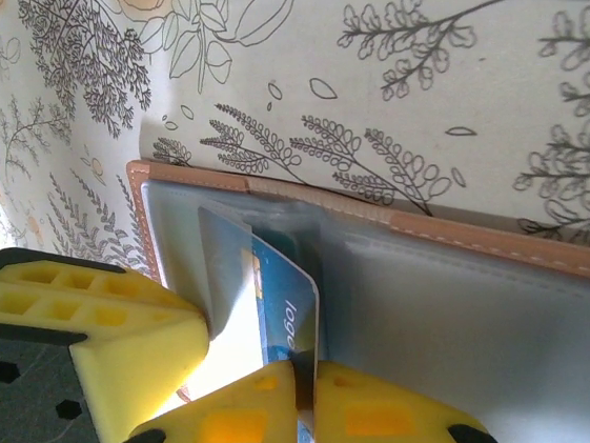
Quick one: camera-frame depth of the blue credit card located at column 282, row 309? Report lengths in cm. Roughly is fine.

10

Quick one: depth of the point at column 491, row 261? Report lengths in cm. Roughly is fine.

7

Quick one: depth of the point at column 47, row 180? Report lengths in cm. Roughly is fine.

21

